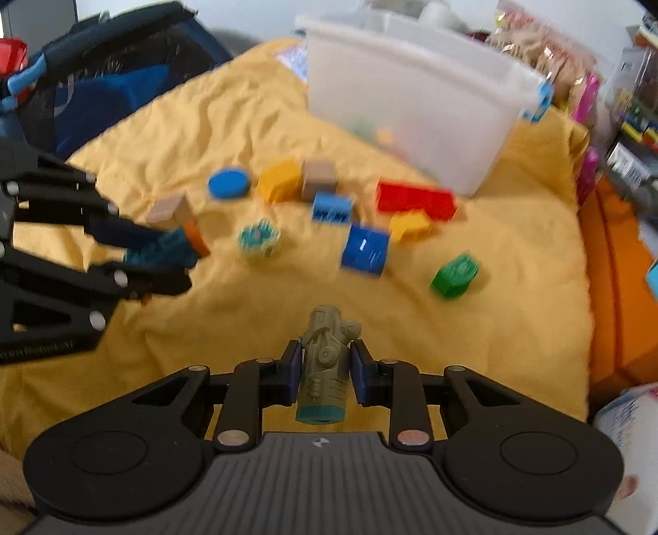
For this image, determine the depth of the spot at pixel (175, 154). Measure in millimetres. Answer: I'd say 280 millimetres.
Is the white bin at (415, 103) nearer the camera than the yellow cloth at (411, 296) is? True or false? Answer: False.
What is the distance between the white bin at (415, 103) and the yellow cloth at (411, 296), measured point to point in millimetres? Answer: Roughly 185 millimetres in a straight line.
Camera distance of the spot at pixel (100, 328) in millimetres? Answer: It's 89 millimetres away.
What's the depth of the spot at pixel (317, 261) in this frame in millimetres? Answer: The depth is 228 millimetres.
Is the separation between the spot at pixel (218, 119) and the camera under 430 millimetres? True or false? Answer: True.
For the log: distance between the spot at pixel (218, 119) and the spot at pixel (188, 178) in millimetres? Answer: Roughly 112 millimetres in a straight line.
